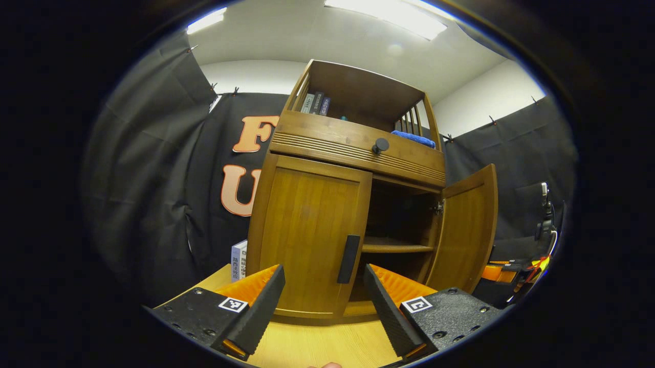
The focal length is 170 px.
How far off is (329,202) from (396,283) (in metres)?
0.272

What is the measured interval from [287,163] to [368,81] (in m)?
0.654

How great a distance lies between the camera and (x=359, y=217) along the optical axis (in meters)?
0.368

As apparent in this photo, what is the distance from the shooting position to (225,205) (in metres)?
0.798

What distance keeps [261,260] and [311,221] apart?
0.523ft

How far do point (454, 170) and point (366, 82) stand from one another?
980 mm

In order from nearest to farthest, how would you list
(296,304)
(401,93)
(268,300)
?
(268,300)
(296,304)
(401,93)

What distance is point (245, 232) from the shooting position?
0.799 meters

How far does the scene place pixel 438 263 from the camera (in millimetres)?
366

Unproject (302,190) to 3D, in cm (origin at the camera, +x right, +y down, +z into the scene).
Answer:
(-5.1, 1.0, 35.7)

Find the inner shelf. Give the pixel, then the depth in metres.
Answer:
(397, 249), 0.389 metres

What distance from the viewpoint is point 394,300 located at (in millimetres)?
74

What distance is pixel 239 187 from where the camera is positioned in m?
0.820

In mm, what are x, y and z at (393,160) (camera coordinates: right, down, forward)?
(178, -79, 403)

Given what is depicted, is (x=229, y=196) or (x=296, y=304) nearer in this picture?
(x=296, y=304)

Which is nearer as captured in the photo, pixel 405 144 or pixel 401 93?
pixel 405 144

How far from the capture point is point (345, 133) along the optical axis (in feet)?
1.307

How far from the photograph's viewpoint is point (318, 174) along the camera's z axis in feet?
1.201
